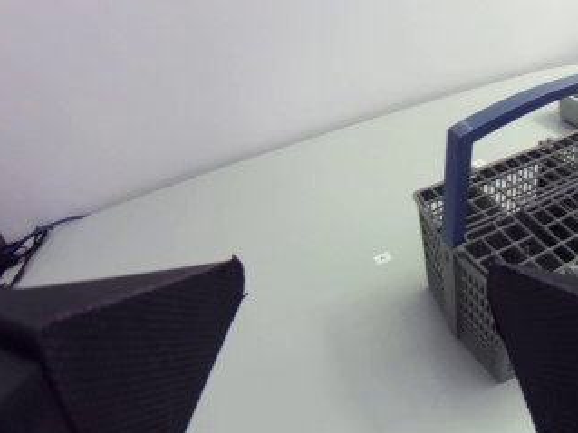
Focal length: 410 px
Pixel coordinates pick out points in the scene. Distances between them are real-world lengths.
The vector from point 542,321 to point 508,194 has a length of twenty-eight centimetres.
The distance separating point 415,26 and point 234,180 is roughly forty-five centimetres.
Of point 508,194 and point 415,26, the one in front from the camera's view is point 508,194.
In camera coordinates, point 223,196 has a depth of sixty-eight centimetres.
Of point 234,180 and point 236,363, the shallower in depth is point 236,363.
From the lens, point 542,321 is about seven centimetres away.
Relative to the camera, point 510,211 sits at a depth of twenty-nine centimetres.
